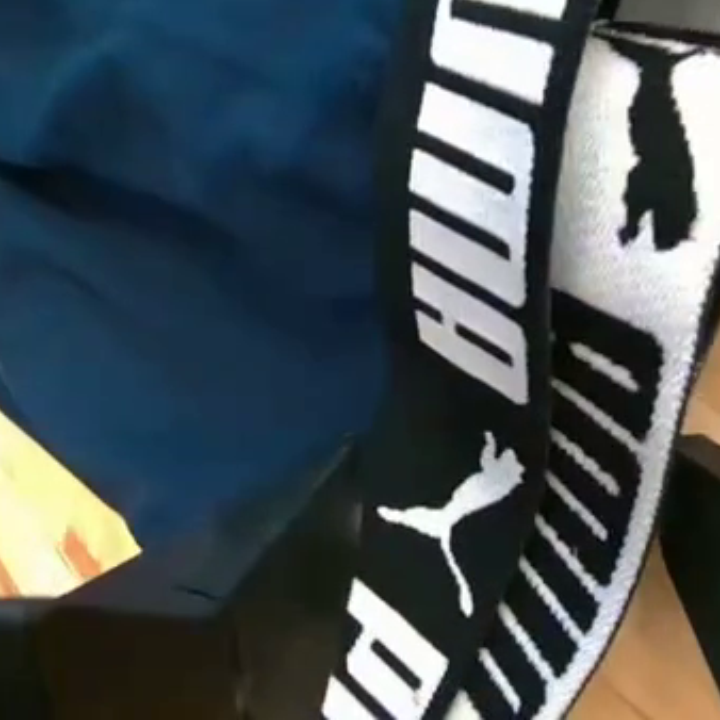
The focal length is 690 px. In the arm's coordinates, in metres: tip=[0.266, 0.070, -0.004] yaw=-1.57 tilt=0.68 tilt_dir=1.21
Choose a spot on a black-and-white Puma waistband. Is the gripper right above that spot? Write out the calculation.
Black-and-white Puma waistband: pixel (548, 380)
Where the gripper would land: (518, 456)
Offset right in the picture: about 0.011 m
Offset up in the picture: about 0.015 m
Picture right, in the arm's axes = (cos(yaw), sin(yaw)) = (cos(-1.57), sin(-1.57)) = (0.001, -1.000)
Picture up, in the arm's axes = (-sin(yaw), cos(yaw)) = (1.000, 0.001)
Move = offset right * picture right + offset up * picture up = 0.011 * (0.001, -1.000) + 0.015 * (1.000, 0.001) = (0.015, -0.011) m
Goal = tip + move = (0.266, 0.070) + (0.015, -0.011) = (0.281, 0.059) m
Distance to move = sqrt(0.015^2 + (-0.011)^2) = 0.019 m
Lined up (within 0.02 m)? 0.019 < 0.02, so yes
